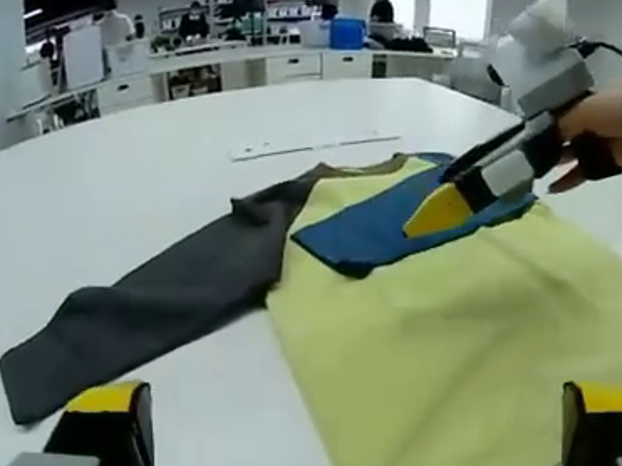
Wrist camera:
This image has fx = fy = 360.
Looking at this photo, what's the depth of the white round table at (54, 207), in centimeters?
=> 44.2
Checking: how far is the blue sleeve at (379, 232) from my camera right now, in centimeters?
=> 33.6
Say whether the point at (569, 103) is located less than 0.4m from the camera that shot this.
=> Yes
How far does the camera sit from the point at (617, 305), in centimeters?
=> 22.9
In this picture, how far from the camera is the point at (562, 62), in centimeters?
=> 18.0
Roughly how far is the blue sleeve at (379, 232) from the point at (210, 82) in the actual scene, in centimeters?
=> 461.1
